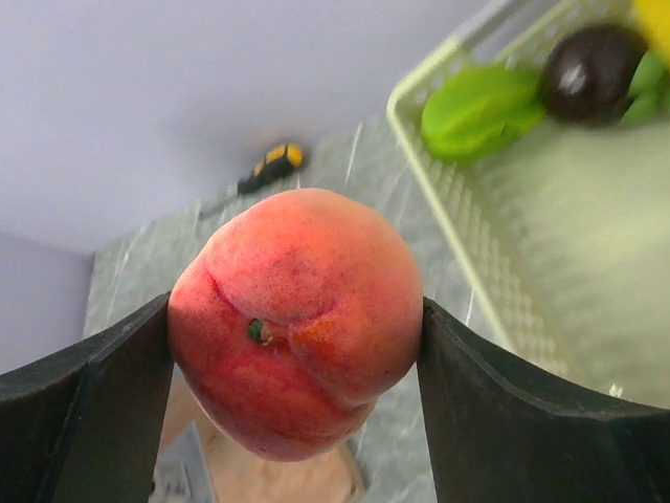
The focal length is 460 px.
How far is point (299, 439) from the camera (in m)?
0.114
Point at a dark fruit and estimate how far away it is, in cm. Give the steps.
Pixel: (589, 57)
Opposite edges: (547, 60), (629, 83)
Span in pixels = √((629 − 547)² + (83 − 60)²) = 85 px
Real span ≈ 4.8 cm
Depth = focal length × real span / span in pixels = 460 × 4.8 / 85 = 26.0 cm
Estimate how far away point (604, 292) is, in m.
0.280
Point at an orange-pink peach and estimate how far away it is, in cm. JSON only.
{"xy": [295, 320], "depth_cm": 11.1}
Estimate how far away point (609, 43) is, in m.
0.259
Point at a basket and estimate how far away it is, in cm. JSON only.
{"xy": [482, 272], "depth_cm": 25.7}
